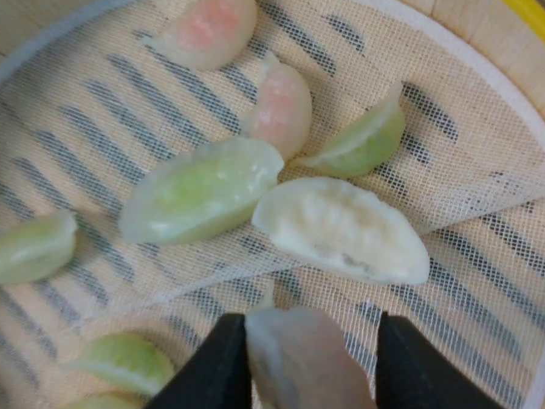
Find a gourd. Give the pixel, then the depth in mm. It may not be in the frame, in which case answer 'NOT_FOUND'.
NOT_FOUND

Find a white dumpling. Give the pixel, then the depth in mm. It may not be in the frame, in which case answer 'NOT_FOUND'.
[341, 228], 190 mm

